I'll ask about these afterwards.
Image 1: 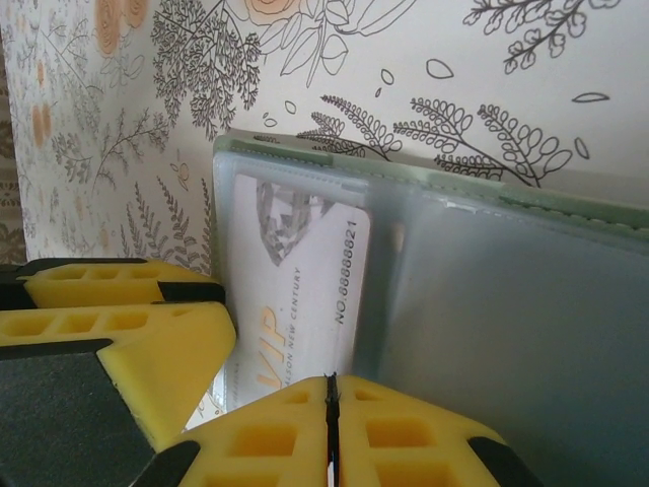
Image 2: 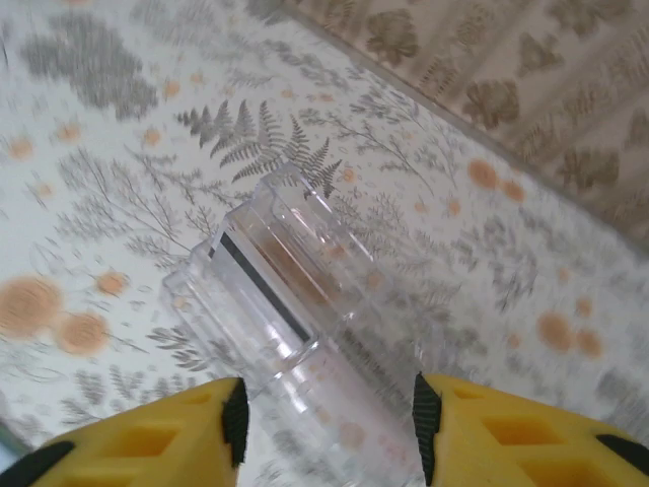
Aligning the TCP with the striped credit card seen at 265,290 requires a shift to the left.
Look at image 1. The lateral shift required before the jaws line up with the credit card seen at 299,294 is 0.8 centimeters left.
